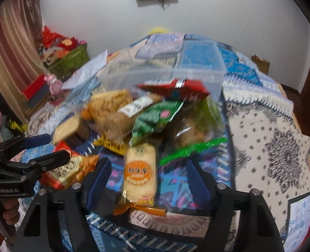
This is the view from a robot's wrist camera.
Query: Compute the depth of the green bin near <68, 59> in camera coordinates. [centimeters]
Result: approx. 110.0 centimeters
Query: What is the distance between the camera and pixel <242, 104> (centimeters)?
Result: approx. 21.1 centimeters
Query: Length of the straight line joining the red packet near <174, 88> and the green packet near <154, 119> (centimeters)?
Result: approx. 4.6 centimeters
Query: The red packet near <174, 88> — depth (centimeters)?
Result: approx. 14.3 centimeters
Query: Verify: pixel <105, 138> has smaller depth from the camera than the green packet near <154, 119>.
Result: no
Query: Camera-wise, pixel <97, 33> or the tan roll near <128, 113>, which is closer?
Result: the tan roll near <128, 113>
